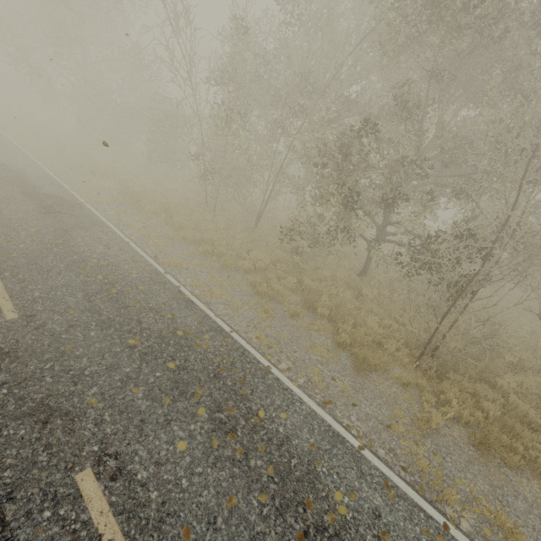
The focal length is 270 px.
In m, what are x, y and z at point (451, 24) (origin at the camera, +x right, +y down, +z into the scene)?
(5.15, -6.98, 7.68)

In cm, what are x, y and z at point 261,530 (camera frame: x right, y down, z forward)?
(-11, 332, 345)

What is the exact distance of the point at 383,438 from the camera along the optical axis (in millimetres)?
5523

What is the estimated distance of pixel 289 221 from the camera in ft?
56.7

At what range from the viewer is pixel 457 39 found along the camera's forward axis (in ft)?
24.4

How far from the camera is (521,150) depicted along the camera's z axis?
7953mm

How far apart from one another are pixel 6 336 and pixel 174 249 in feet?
19.5

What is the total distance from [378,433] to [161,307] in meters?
5.68

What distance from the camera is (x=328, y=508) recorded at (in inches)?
154

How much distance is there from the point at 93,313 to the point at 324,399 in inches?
212

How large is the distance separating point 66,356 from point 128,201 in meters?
10.1

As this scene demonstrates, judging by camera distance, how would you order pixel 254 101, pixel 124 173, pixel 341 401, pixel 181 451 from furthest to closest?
pixel 124 173
pixel 254 101
pixel 341 401
pixel 181 451

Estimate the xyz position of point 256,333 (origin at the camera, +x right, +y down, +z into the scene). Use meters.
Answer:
(-0.37, 1.66, 7.15)

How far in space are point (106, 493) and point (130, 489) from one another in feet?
0.86

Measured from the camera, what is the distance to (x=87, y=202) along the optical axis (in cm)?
1171

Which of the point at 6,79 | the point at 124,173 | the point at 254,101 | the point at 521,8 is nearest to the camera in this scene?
the point at 521,8

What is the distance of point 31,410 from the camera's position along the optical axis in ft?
12.8

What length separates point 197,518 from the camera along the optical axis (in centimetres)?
337

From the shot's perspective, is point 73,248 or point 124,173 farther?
point 124,173

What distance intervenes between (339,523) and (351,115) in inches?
516

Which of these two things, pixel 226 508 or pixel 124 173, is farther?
pixel 124 173

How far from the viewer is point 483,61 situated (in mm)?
8992

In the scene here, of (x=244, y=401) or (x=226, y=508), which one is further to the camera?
(x=244, y=401)
